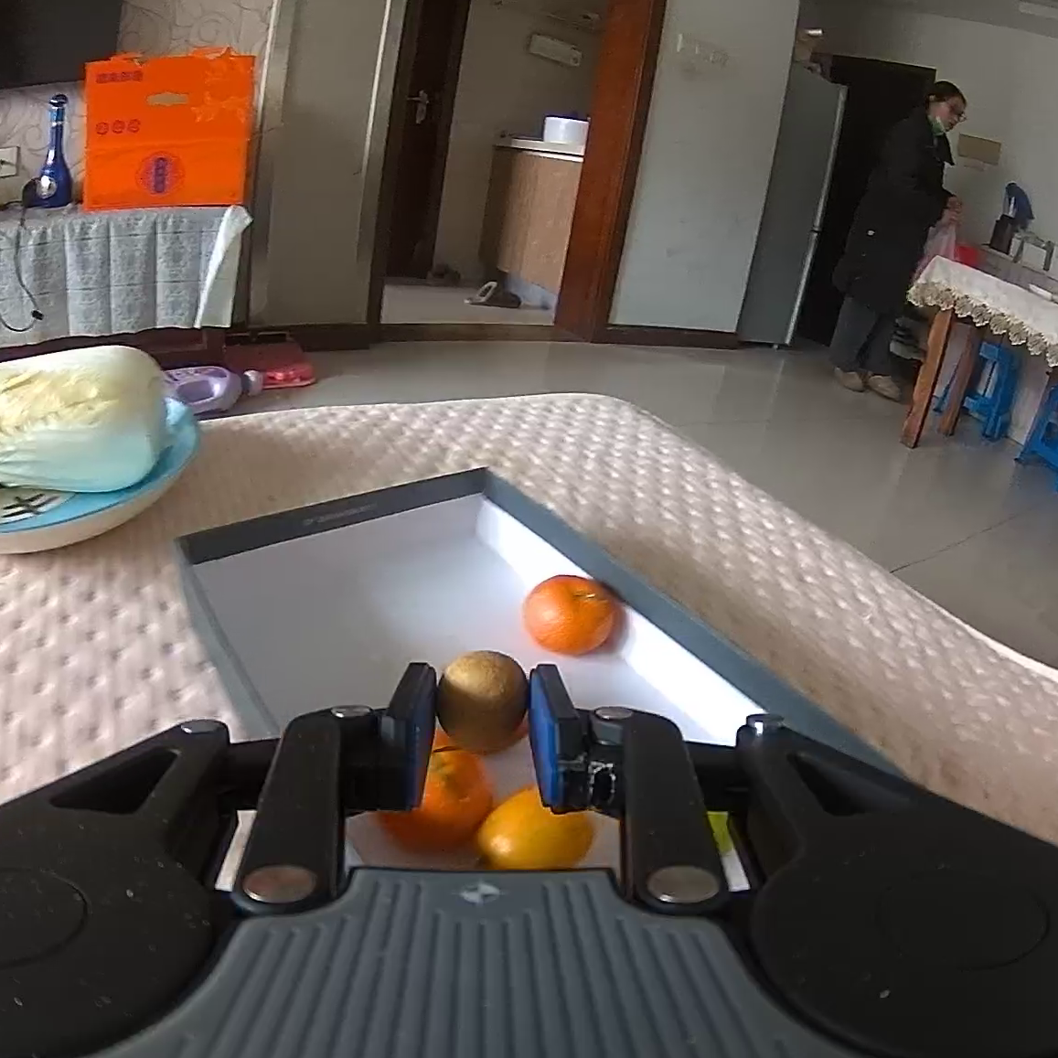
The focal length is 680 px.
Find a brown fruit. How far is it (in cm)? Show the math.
Position in the image: (482, 689)
Edges: (476, 752), (487, 651)
Span in the image = √((487 - 476)² + (752 - 651)²) = 102 px
Actual span ≈ 2.2 cm
Depth = focal length · actual span / span in the image = 680 · 2.2 / 102 = 14.7 cm
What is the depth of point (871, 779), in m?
0.077
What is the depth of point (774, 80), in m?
2.406
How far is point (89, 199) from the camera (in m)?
1.301
